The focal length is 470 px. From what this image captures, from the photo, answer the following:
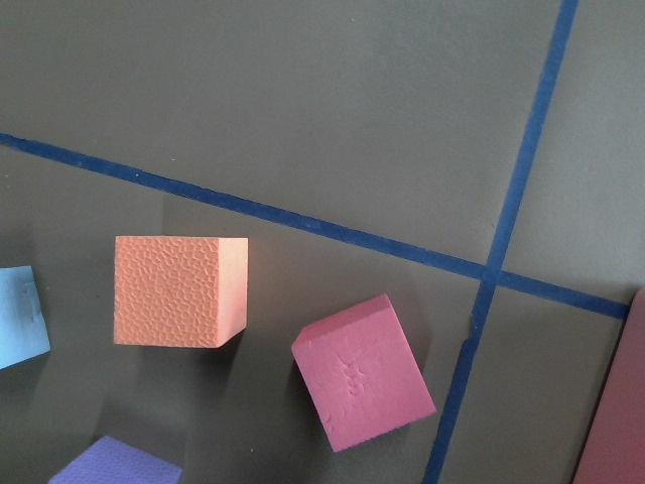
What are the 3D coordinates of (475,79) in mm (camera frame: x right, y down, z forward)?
(96, -103, 296)

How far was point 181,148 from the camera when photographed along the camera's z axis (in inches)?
12.35

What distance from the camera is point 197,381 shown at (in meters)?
0.316

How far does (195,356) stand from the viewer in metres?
0.316

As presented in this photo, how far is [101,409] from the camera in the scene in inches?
12.70

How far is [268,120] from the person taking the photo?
1.012ft

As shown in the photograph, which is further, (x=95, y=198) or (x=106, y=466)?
(x=95, y=198)

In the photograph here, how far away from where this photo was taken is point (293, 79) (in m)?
0.306

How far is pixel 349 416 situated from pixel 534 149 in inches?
7.81

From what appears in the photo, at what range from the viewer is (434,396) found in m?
0.303

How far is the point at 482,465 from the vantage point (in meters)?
0.301

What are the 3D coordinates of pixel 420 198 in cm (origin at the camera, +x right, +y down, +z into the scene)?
(6.3, -2.7, 30.1)

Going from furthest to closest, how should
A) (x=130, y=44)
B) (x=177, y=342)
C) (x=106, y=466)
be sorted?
1. (x=130, y=44)
2. (x=106, y=466)
3. (x=177, y=342)

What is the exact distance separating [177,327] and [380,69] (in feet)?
0.663

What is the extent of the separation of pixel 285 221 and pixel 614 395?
22.9 centimetres

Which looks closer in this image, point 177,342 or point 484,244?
point 177,342

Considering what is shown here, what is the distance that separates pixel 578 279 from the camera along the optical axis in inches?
11.55

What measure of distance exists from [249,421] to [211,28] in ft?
0.868

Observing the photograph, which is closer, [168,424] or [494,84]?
[494,84]

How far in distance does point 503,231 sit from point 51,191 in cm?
30.5

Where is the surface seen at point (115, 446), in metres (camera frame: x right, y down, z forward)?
(-0.141, 0.140, 0.316)

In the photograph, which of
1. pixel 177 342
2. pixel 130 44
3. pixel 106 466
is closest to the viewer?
pixel 177 342

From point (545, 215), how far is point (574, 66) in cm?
9.5
